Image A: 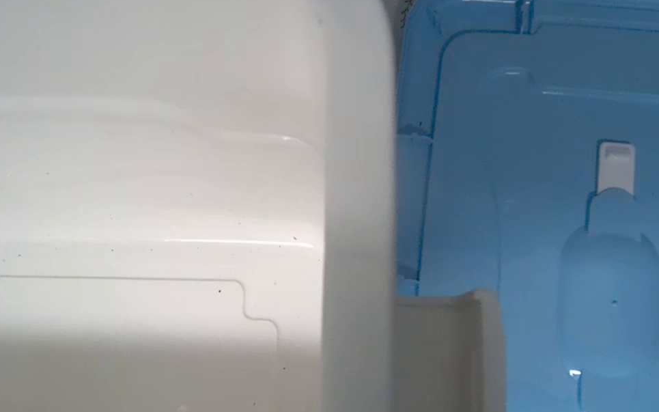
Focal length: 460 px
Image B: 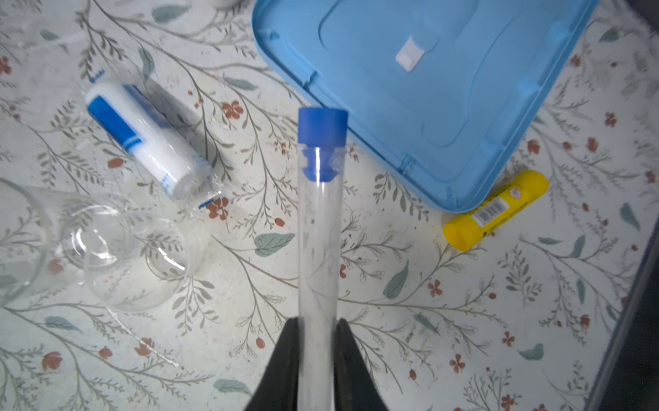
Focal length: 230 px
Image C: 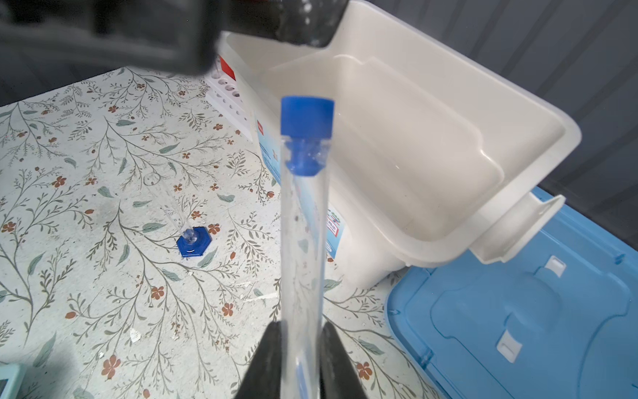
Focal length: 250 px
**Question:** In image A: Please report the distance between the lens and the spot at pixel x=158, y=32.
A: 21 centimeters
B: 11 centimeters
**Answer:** B: 11 centimeters

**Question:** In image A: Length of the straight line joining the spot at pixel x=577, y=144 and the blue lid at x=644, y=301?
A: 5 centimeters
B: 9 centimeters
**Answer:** B: 9 centimeters

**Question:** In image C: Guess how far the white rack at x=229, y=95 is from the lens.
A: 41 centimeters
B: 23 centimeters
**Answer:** A: 41 centimeters

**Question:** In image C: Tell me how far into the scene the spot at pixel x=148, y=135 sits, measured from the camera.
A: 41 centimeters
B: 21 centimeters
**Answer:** A: 41 centimeters

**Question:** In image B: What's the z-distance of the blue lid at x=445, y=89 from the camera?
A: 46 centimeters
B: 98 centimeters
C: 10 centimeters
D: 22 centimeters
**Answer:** D: 22 centimeters

